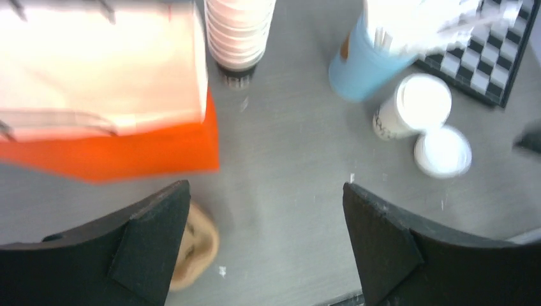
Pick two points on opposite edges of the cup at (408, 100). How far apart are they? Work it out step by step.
Real size ≈ 8.8 cm
Edge pixels: (403, 80), (418, 133)
Apparent size = √((418 − 403)² + (133 − 80)²) = 55 px
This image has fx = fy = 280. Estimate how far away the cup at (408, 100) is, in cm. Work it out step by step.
Depth = focal length × real size / apparent size = 280 × 8.8 / 55 = 44.8 cm
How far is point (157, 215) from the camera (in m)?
0.106
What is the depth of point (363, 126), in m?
0.535
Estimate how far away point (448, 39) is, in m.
0.341
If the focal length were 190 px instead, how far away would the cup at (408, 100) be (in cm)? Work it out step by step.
Depth = focal length × real size / apparent size = 190 × 8.8 / 55 = 30.4 cm
